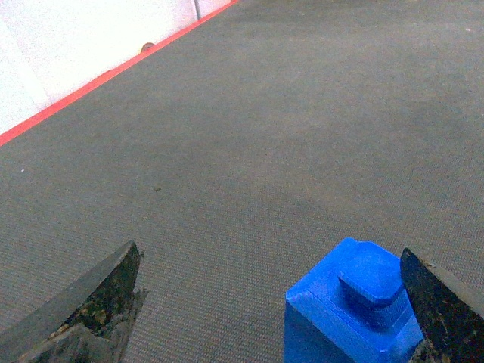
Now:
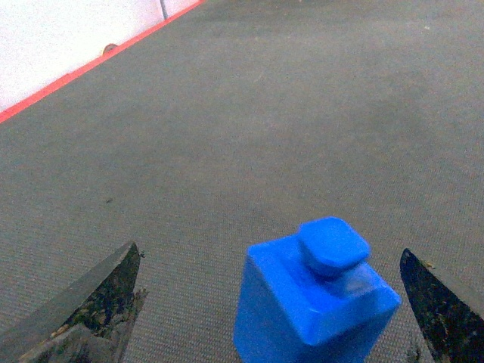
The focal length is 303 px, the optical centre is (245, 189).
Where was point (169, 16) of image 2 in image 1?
[202, 16]
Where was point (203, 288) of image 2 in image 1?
[253, 273]
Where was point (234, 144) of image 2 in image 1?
[274, 140]
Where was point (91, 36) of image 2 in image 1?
[132, 35]
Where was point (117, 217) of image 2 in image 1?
[166, 205]
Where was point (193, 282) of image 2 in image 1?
[243, 267]
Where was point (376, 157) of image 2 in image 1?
[418, 157]
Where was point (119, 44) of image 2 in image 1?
[156, 43]
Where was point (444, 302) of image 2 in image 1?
on the gripper
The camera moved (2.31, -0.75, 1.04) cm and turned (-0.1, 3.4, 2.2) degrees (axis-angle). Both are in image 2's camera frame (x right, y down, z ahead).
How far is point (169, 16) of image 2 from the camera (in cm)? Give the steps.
Match in image 1: (202, 16)
Lens distortion: small
Corrected for the turn = (202, 16) rotated by (0.1, -3.4, -2.2) degrees = (177, 16)
Shift in x = 177 - 169 = 8 px, too small to triangulate
Depth by eye ≈ 92.3 cm
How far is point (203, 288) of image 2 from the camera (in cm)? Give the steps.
Match in image 1: (253, 273)
Lens distortion: small
Corrected for the turn = (253, 273) rotated by (0.1, -3.4, -2.2) degrees = (238, 272)
Shift in x = 238 - 203 = 35 px
Pixels from centre = 238 - 245 = -7 px
Depth = (focal length × move right - pixels from centre × move ahead) / shift = (303 × 2.31 - (-7) × 1.04) / 35 = (699.93 - (-7.28)) / 35 = 707.21 / 35 = 20.2 cm
